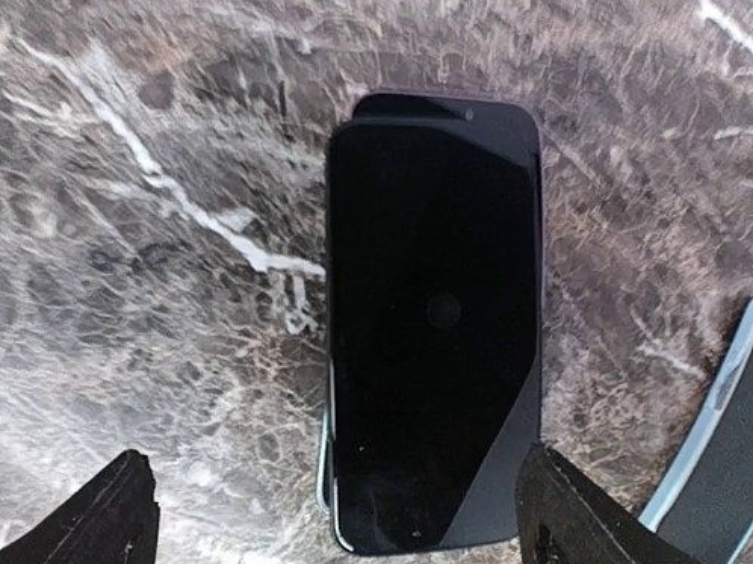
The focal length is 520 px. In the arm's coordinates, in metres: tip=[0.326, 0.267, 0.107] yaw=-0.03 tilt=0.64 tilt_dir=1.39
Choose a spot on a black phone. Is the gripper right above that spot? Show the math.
Black phone: pixel (433, 174)
Where the gripper would land: (313, 409)
Offset right in the picture: about 0.038 m
Offset up in the picture: about 0.079 m
Picture right, in the arm's axes = (cos(yaw), sin(yaw)) = (cos(-0.03), sin(-0.03)) = (1.000, -0.030)
Picture up, in the arm's axes = (-sin(yaw), cos(yaw)) = (0.030, 1.000)
Move = offset right * picture right + offset up * picture up = 0.038 * (1.000, -0.030) + 0.079 * (0.030, 1.000) = (0.040, 0.078) m
Target = tip + move = (0.326, 0.267) + (0.040, 0.078) = (0.366, 0.345) m
Distance to move = sqrt(0.040^2 + 0.078^2) = 0.088 m
Lined up (within 0.02 m)? 0.088 >= 0.02, so no
